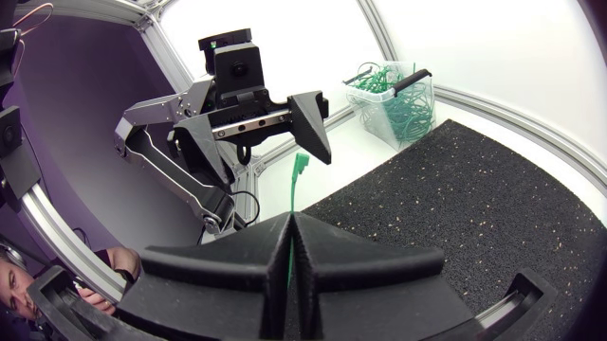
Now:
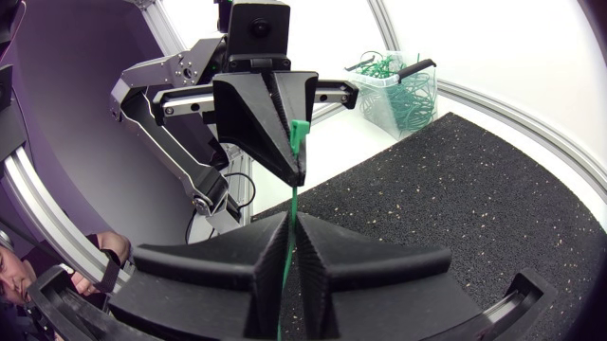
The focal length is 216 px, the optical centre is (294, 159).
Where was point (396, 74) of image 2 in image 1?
[392, 87]
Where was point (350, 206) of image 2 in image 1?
[352, 220]
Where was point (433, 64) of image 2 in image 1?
[429, 74]
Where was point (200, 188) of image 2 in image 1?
[207, 206]
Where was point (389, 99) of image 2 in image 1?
[387, 112]
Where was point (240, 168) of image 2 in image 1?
[246, 185]
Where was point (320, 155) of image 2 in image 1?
[323, 170]
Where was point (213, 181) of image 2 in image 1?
[219, 200]
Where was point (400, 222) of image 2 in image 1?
[400, 234]
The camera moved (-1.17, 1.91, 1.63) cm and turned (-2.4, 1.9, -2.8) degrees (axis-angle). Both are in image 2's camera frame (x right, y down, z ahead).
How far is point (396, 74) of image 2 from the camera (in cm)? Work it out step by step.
Match in image 1: (392, 87)
Lens distortion: too large to triangulate
Estimated depth: about 37.4 cm
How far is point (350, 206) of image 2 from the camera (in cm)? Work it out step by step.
Match in image 1: (352, 220)
Lens distortion: small
Corrected for the turn = (352, 220) rotated by (2.4, -1.9, 2.8) degrees = (341, 212)
Parallax in x = 341 - 350 = -9 px, too small to triangulate
Estimated depth: about 39.6 cm
